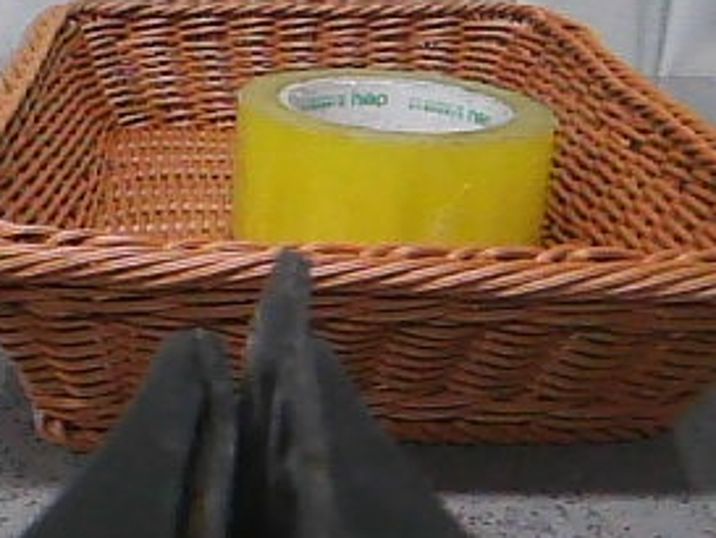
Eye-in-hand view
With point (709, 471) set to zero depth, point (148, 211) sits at 0.141 m.
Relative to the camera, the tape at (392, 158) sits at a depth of 0.400 m.
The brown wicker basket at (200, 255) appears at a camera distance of 0.299 m.
